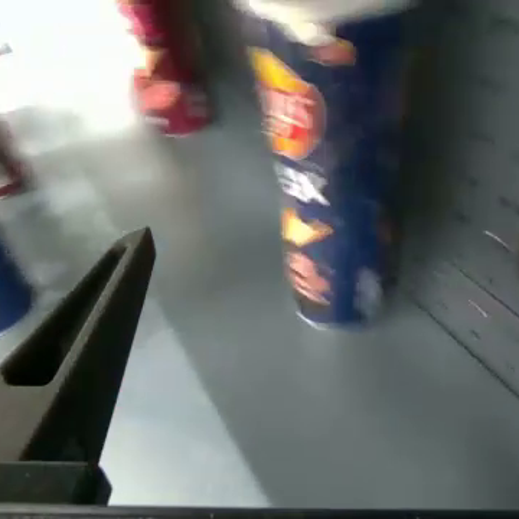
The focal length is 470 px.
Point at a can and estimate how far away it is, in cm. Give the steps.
Position in the image: (170, 94)
Edge pixels: (134, 70), (201, 58)
Apparent span = sqrt((201 - 134)**2 + (70 - 58)**2) = 68 px
True span ~ 7.0 cm
Distance = focal length * true span / apparent span = 470 * 7.0 / 68 = 48.4 cm
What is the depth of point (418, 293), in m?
0.336
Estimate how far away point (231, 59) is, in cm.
44.1
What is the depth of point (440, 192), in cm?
27.2
